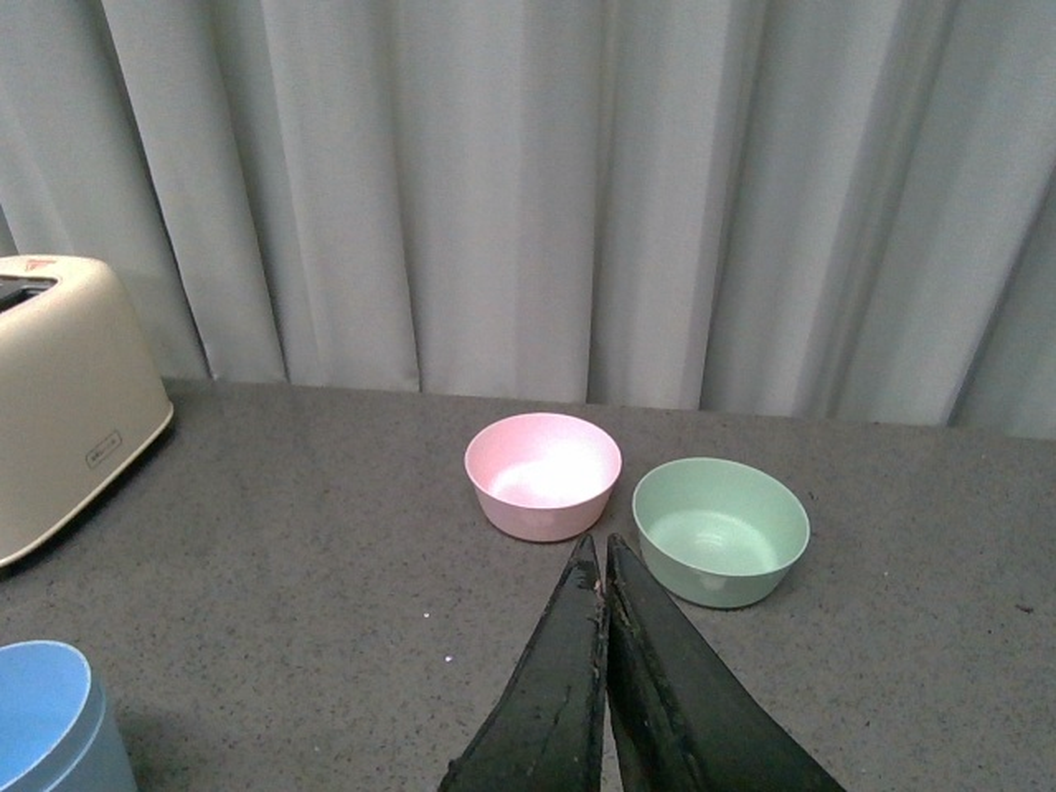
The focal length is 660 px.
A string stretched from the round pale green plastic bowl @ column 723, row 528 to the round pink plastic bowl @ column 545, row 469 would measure 15.2 cm.
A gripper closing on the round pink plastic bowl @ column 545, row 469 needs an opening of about 11.4 cm.
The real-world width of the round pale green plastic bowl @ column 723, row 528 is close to 11.5 cm.
